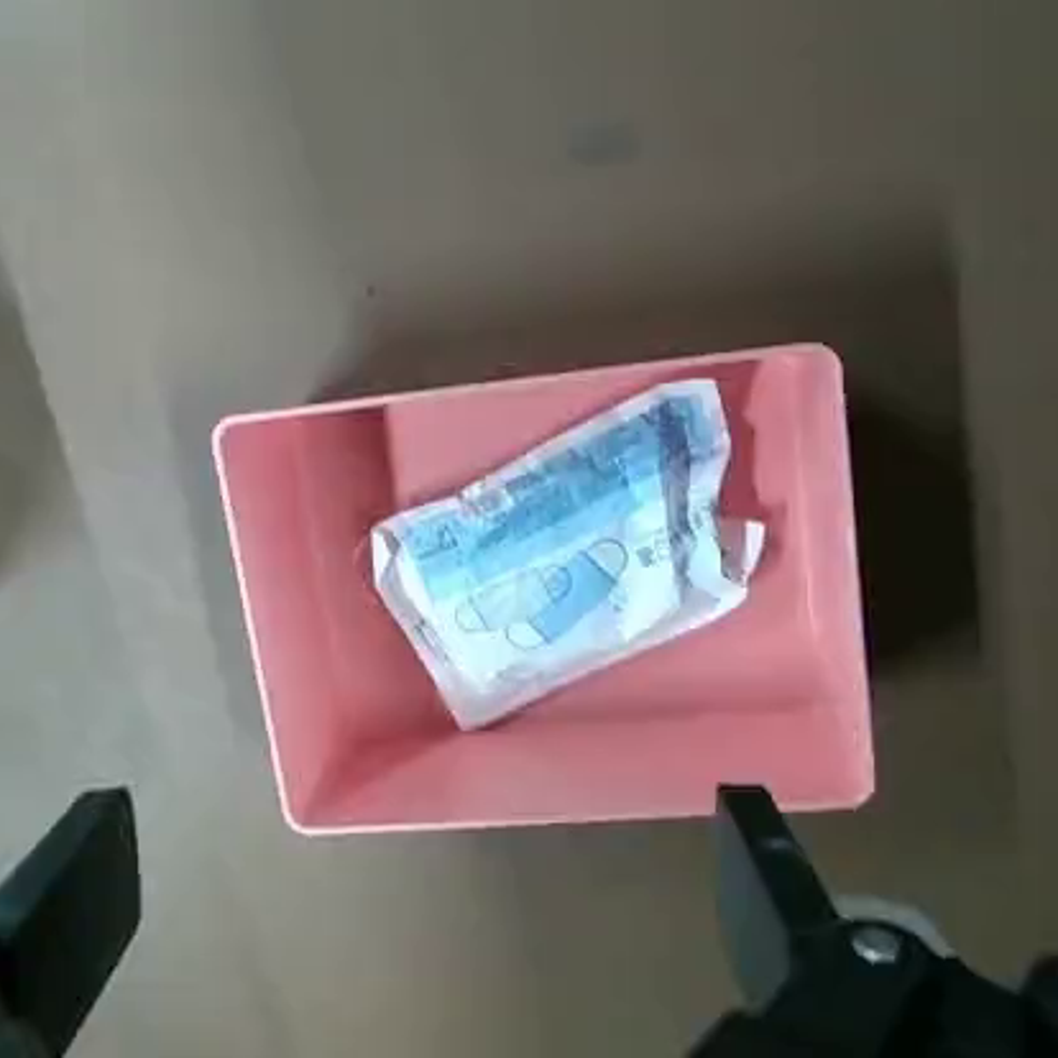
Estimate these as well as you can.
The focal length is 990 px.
Along its longest axis, the wrapped new mask measures 8.3 inches.
For the wrapped new mask, the width is 5.4 inches.
The depth of the pink box is 23.2 inches.
The range from the camera to the wrapped new mask is 22.9 inches.
